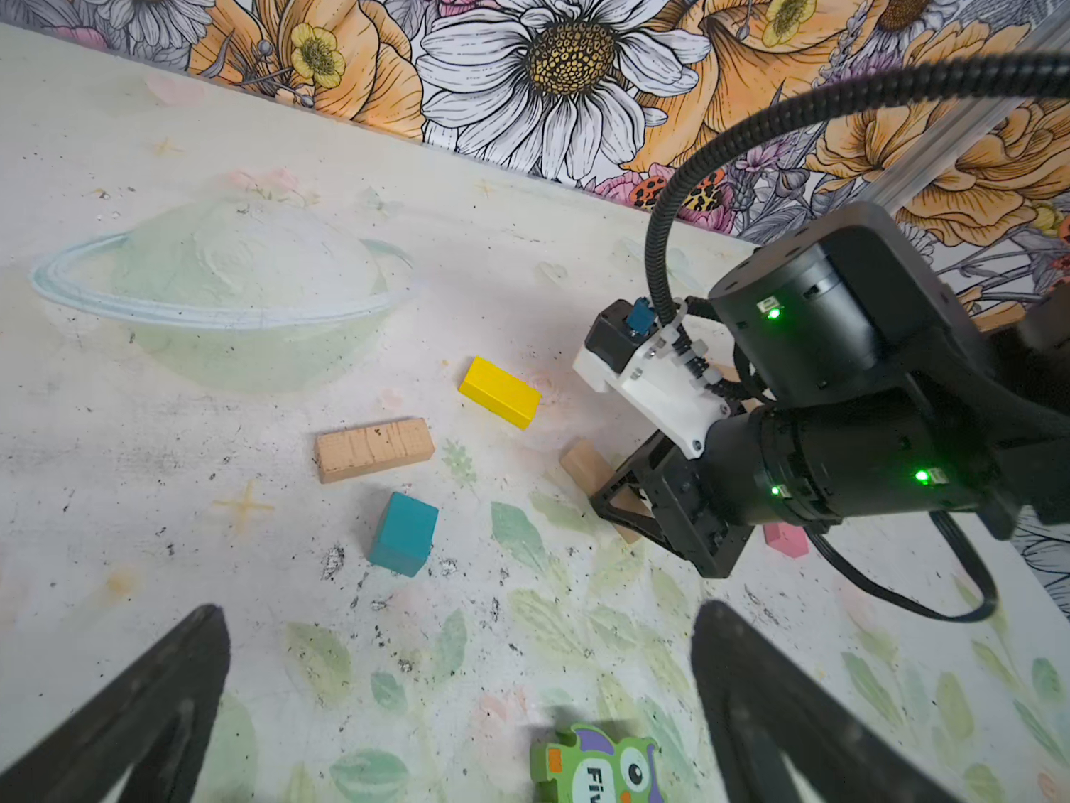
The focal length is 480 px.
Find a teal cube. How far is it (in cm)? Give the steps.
Pixel: (403, 534)
Endpoints: (379, 525), (432, 546)
Span in the image = sqrt((432 - 379)^2 + (546 - 525)^2) = 57 px
True span ≈ 3.1 cm
Depth = focal length * true span / span in the image = 480 * 3.1 / 57 = 26.1 cm
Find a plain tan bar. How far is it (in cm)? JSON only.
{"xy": [584, 464], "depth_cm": 38.2}
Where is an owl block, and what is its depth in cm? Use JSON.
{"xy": [596, 766], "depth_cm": 24.7}
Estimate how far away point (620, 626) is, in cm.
31.4
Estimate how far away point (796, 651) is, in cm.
35.1
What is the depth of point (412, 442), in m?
0.322
